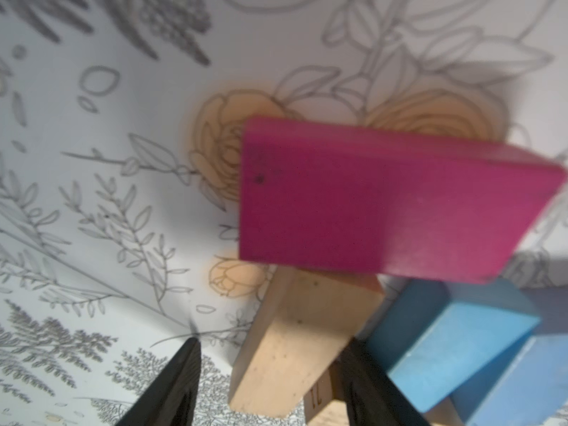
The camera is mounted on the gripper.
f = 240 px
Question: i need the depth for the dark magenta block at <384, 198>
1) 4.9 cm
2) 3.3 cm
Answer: 1

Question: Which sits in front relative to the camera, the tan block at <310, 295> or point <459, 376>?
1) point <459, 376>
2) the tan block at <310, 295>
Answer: 2

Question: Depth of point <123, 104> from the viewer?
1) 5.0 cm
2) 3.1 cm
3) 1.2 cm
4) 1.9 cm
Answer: 1

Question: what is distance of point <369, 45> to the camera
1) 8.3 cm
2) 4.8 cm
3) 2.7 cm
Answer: 2

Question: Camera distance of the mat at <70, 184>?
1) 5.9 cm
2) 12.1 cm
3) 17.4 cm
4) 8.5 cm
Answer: 1

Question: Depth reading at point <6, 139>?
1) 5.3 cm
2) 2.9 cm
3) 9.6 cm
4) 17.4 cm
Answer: 1

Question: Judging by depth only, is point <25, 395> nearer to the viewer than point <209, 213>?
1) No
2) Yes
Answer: 1

